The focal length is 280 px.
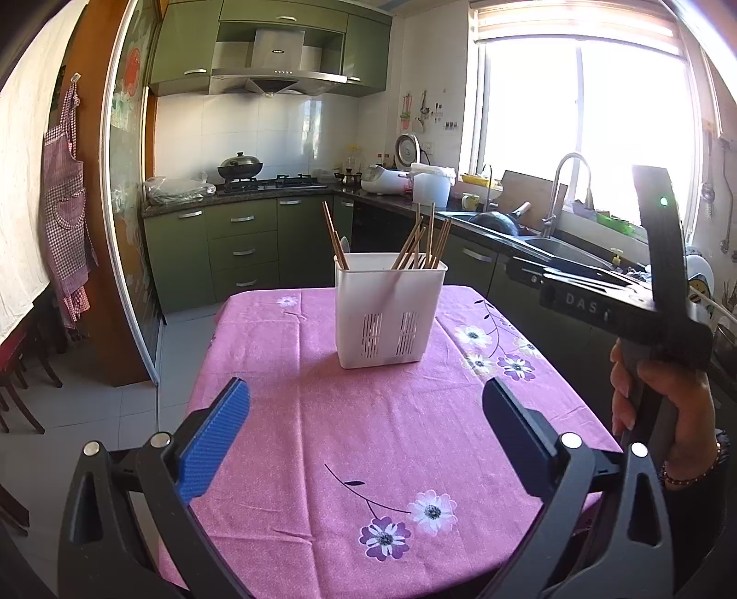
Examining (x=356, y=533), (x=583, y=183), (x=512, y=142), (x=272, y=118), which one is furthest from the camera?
(x=272, y=118)

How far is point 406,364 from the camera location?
430 millimetres

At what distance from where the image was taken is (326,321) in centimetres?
52.3

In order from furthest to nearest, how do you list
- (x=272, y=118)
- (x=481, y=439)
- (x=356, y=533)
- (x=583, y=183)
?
(x=272, y=118), (x=583, y=183), (x=481, y=439), (x=356, y=533)

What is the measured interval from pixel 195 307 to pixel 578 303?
2.010 meters

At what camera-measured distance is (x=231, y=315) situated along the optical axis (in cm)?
51.2

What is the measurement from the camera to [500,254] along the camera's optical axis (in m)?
0.884

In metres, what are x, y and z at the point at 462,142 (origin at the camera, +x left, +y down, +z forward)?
(-0.602, -0.994, 1.485)

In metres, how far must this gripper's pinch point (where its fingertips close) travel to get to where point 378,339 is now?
0.263

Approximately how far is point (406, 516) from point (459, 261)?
3.194 feet

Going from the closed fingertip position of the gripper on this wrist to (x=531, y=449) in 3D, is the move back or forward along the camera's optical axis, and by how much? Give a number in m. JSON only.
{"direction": "back", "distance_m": 0.060}

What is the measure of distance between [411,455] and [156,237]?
175.6 centimetres

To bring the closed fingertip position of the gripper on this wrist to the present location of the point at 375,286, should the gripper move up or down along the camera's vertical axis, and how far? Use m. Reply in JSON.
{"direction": "up", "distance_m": 0.054}

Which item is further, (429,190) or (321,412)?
(429,190)

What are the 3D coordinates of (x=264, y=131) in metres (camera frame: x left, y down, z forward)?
(0.790, -1.344, 1.831)

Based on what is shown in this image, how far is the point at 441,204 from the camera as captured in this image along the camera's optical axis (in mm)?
1410

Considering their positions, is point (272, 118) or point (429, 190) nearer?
point (429, 190)

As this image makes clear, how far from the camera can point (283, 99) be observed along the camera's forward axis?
177.4cm

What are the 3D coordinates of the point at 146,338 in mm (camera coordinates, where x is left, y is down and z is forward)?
(1130, 186, 1134)

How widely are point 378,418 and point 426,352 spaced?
0.543 ft

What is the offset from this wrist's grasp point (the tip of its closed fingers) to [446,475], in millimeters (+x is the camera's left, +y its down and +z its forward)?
(-90, 155, 131)

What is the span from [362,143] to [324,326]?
7.135 ft

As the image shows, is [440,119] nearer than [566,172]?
No

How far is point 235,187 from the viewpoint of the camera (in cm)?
167.2

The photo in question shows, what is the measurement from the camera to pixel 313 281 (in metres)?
2.092

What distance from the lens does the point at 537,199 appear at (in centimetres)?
115.4

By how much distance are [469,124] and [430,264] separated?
1.600m
